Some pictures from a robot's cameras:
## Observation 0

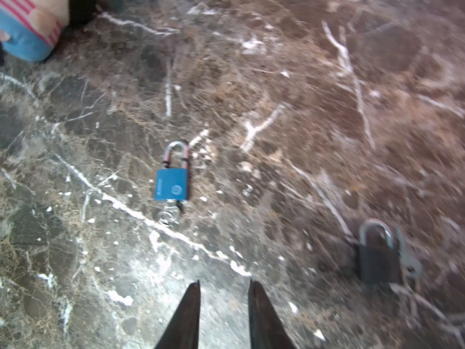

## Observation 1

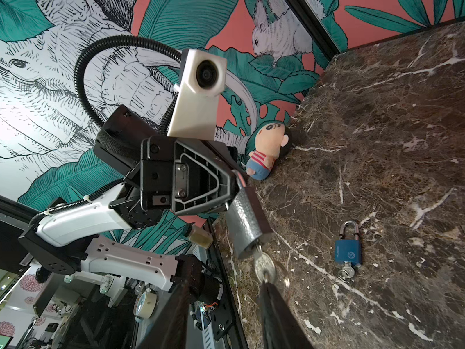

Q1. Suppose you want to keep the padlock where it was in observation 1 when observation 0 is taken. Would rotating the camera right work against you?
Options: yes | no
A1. yes

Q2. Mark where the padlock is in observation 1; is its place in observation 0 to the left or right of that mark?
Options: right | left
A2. left

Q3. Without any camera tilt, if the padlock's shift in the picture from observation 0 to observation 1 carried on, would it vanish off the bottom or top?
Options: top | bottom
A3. bottom

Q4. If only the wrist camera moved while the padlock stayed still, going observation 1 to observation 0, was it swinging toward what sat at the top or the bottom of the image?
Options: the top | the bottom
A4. the bottom

